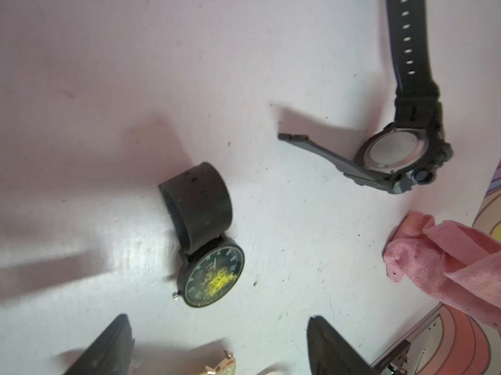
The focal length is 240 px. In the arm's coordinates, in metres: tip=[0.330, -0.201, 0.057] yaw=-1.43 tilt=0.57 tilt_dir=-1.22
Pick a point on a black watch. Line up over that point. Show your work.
Black watch: at (213, 275)
Going straight down, the gripper lands at: (182, 280)
Error right in the picture ≈ 0.018 m
Error up in the picture ≈ -0.005 m, after correcting for the viewing angle (in raw pixels, the point is above the landing spot)
Picture right, in the arm's axes = (cos(yaw), sin(yaw)) = (cos(-1.43), sin(-1.43)) = (0.140, -0.990)
Picture up, in the arm's axes = (-sin(yaw), cos(yaw)) = (0.990, 0.140)
Move = error right · picture right + error up · picture up = 0.018 · (0.140, -0.990) + (-0.005) · (0.990, 0.140) = (-0.002, -0.019) m
Goal = tip + move = (0.330, -0.201) + (-0.002, -0.019) = (0.328, -0.220) m
Distance to move = √((-0.002)² + (-0.019)²) = 0.019 m
Lined up to begin with (within 0.02 m)? 0.019 < 0.02, so yes
